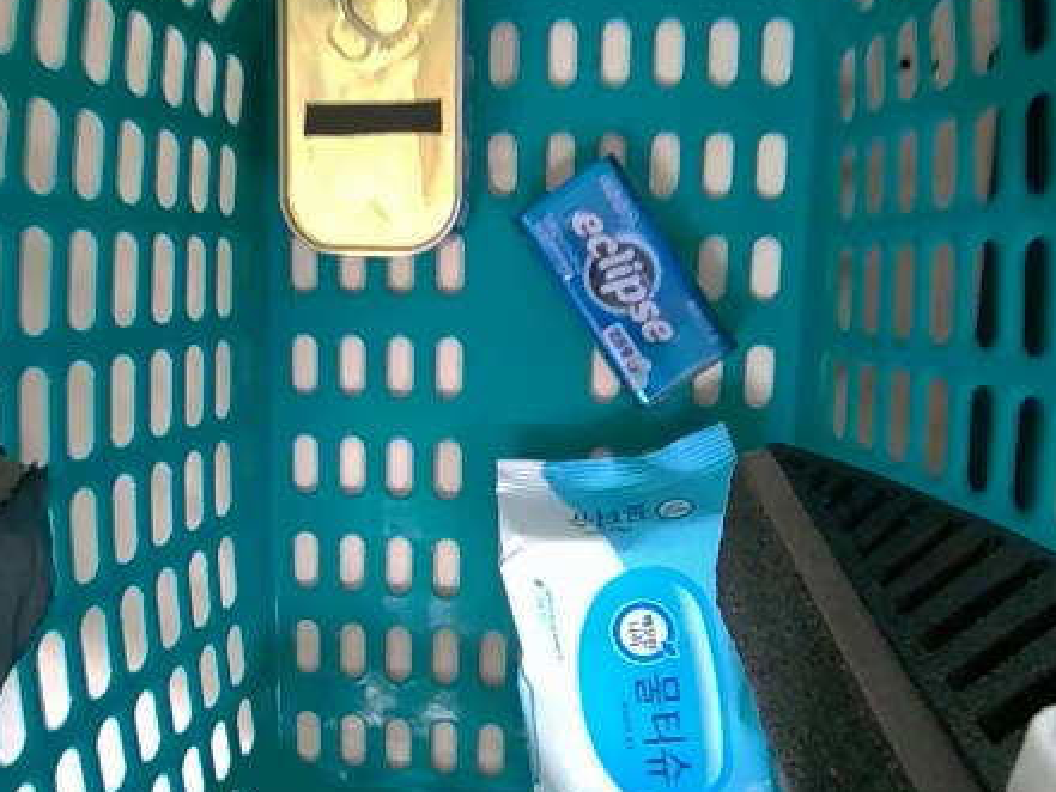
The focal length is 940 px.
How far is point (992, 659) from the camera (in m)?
0.079
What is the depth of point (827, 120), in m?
0.304
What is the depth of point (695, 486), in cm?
30.1
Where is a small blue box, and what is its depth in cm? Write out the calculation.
Location: (630, 281)
Edges: (563, 185), (688, 378)
Size in pixels = √((688 - 563)² + (378 - 185)²) = 230 px
Actual size ≈ 7.5 cm
Distance from the camera = focal length × actual size / size in pixels = 940 × 7.5 / 230 = 30.7 cm
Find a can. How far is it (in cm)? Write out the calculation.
Location: (372, 80)
Edges: (278, 82), (460, 82)
Size in pixels = 460 - 278 = 182 px
Actual size ≈ 5.5 cm
Distance from the camera = focal length × actual size / size in pixels = 940 × 5.5 / 182 = 28.4 cm
